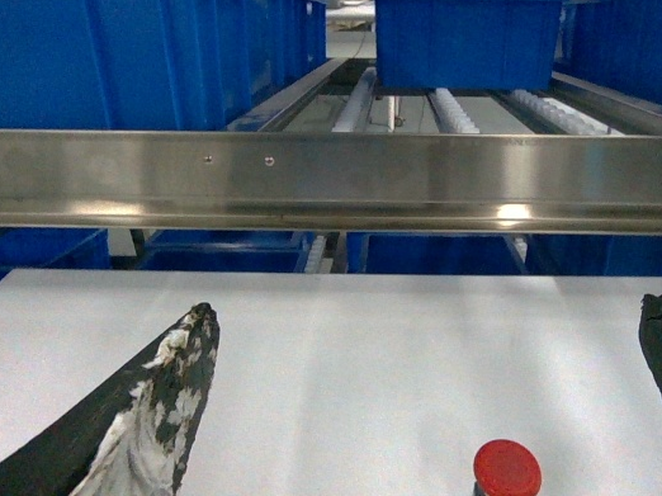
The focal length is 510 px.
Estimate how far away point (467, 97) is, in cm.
94.7
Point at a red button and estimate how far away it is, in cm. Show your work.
Pixel: (506, 467)
Edge pixels: (474, 468), (539, 468)
Apparent span = 539 − 474 = 65 px
Actual span ≈ 3.7 cm
Distance from the camera = focal length × actual span ÷ apparent span = 510 × 3.7 ÷ 65 = 29.0 cm
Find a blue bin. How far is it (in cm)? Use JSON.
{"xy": [128, 42], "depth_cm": 43.9}
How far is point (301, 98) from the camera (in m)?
0.697
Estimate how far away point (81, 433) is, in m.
0.066
